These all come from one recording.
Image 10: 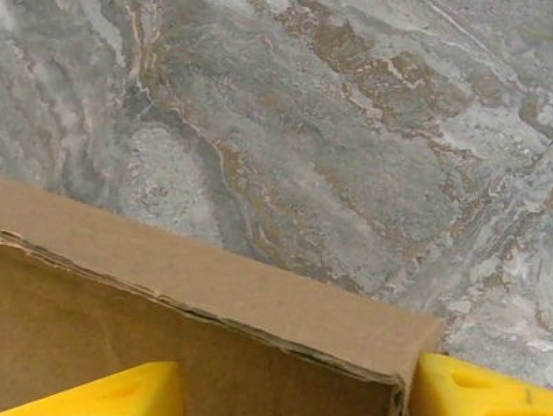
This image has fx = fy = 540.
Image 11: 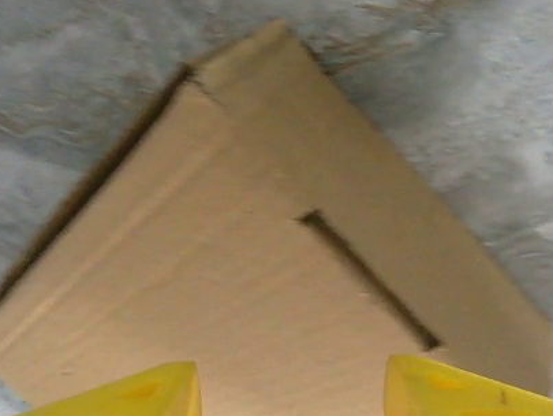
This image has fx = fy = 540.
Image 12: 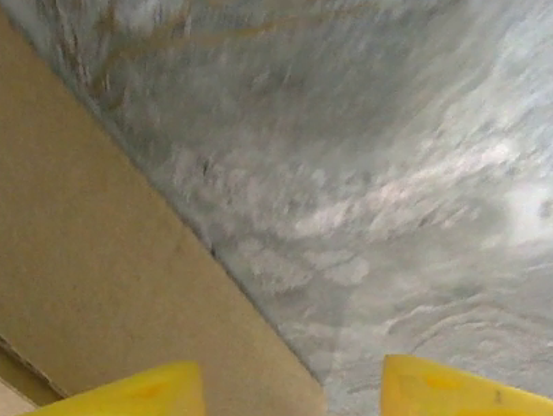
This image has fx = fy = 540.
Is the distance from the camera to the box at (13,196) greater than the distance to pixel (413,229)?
nope
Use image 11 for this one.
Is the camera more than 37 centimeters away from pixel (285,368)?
nope
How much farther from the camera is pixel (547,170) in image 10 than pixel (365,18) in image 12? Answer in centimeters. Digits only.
17.7
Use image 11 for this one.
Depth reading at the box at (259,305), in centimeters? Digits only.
18.5
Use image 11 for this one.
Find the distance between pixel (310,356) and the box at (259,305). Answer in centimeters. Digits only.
2.6
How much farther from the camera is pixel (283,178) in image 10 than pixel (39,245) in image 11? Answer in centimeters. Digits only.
6.4
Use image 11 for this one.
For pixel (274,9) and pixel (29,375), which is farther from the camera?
pixel (29,375)
